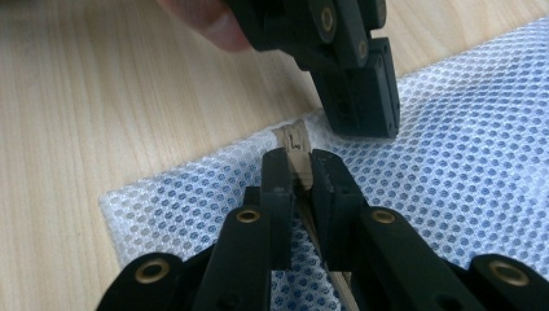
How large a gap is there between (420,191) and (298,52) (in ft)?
0.25

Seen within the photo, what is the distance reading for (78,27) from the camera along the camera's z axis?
0.14 m

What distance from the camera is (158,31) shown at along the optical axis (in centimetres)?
13.9

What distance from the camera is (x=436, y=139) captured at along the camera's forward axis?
4.60 inches

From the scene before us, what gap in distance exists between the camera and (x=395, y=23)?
144 millimetres

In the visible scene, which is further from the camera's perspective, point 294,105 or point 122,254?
point 294,105

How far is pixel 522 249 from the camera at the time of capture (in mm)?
109

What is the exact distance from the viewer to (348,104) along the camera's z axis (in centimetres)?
9.9

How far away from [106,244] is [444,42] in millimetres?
182

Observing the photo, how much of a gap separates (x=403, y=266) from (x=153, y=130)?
0.11m

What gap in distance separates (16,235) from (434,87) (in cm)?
18.8

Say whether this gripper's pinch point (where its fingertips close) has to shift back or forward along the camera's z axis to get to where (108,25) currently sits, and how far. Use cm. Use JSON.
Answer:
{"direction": "forward", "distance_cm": 2.7}

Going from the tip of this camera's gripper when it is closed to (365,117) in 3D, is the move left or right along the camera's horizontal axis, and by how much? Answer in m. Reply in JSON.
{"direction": "right", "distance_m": 0.024}

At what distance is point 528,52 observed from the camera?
0.13m

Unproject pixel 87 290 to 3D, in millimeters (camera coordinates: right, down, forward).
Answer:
(-72, 52, 108)

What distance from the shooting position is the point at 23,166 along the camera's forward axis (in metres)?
0.12

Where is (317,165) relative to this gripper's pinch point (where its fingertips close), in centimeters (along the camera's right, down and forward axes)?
(0.4, -0.4, -2.8)

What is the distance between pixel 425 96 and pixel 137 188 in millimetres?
129

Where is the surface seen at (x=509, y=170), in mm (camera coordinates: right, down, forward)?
(96, 6, 114)

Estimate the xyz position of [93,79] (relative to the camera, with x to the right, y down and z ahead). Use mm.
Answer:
(-85, -35, 131)

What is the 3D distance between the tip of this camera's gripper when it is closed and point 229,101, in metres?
0.05

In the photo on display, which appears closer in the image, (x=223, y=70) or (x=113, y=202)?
(x=113, y=202)

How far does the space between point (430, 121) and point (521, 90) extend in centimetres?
4.4

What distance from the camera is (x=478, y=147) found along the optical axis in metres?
0.12

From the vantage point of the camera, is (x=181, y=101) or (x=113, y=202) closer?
(x=113, y=202)
